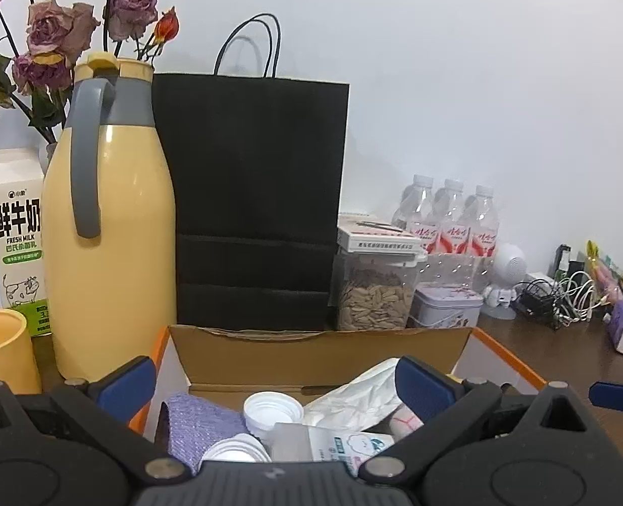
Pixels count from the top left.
Guess how far the spot at pixel (400, 285) is from the lens. Report lengths in cm. A rough figure will do. Digits only. 49
Is it the case that the spot at pixel (123, 132) lies farther from the camera than the spot at pixel (358, 335)? Yes or no? no
How far does the spot at pixel (344, 227) lie from the point of view of this shot, in cm? A rough figure will do. Digits only. 46
